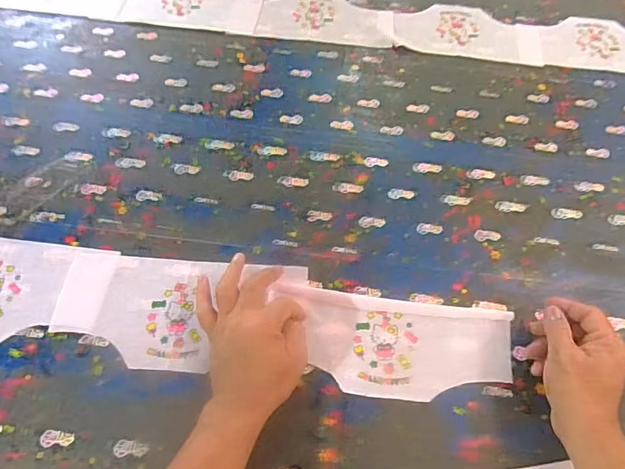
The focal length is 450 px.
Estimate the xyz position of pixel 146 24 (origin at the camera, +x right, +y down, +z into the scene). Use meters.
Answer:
(-0.290, -0.368, 0.814)

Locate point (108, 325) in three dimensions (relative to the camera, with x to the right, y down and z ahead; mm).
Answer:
(-237, 106, 531)

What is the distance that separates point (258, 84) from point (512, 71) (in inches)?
16.60

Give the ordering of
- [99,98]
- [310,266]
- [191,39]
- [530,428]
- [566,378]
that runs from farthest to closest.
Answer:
[191,39] → [99,98] → [310,266] → [530,428] → [566,378]

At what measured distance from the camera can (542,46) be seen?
2.564 feet

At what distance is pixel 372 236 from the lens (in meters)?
0.589

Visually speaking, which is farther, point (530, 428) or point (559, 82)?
point (559, 82)

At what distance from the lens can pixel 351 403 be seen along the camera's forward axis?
0.479m

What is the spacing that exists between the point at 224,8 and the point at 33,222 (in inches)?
19.72

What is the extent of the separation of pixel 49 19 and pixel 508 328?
90.3 centimetres

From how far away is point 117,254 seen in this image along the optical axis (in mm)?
577

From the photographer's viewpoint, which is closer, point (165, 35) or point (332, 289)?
point (332, 289)

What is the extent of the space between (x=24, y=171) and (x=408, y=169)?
1.774 feet

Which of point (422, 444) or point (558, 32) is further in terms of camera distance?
point (558, 32)

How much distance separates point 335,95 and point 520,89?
30.3cm

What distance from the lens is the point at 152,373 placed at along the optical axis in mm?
500

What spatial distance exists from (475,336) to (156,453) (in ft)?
1.209

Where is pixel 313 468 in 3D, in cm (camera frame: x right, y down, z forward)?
(0.2, 23.7, 45.4)

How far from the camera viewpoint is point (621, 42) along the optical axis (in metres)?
0.788

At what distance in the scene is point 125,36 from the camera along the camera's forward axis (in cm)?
79.9

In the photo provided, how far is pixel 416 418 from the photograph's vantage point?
1.549 feet

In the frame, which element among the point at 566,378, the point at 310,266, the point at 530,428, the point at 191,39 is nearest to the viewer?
the point at 566,378

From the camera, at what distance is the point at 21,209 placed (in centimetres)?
61.1
